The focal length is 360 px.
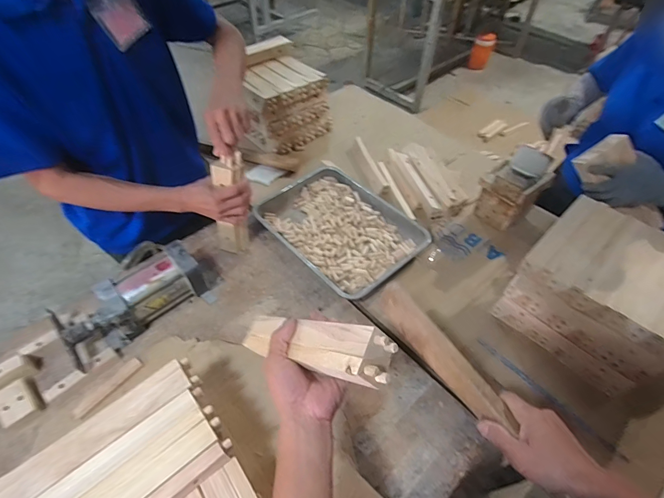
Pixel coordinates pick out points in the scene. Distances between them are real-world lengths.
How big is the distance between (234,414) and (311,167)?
2.331ft

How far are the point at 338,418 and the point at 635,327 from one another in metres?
0.509

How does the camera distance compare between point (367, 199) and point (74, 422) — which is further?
point (367, 199)

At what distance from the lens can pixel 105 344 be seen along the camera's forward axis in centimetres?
73.2

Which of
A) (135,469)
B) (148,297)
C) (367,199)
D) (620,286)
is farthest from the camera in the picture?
(367,199)

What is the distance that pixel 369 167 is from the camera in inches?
42.76

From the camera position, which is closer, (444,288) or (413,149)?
(444,288)

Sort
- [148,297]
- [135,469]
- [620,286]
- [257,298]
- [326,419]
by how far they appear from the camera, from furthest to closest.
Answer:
[257,298]
[148,297]
[620,286]
[135,469]
[326,419]

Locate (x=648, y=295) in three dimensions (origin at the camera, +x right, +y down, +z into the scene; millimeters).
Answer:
(535, 79, 613)

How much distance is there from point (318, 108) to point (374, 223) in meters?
0.467

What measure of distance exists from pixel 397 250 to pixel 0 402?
833mm

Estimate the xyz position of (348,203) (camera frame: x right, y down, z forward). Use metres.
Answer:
(0.046, -0.126, 0.996)

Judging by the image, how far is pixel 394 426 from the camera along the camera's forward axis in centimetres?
64.4

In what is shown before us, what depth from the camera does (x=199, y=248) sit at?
911 millimetres

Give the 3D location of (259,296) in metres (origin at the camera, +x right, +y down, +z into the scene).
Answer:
(-0.162, 0.107, 0.814)

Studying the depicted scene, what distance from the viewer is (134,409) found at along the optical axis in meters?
0.502

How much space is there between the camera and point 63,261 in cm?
180.7

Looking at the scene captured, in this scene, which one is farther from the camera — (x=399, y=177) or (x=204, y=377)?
(x=399, y=177)

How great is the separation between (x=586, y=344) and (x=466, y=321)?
0.707ft

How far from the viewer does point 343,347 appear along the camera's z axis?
1.313ft

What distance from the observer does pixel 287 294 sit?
818 mm

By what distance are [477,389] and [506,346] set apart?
293 millimetres

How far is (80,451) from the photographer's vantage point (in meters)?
0.468
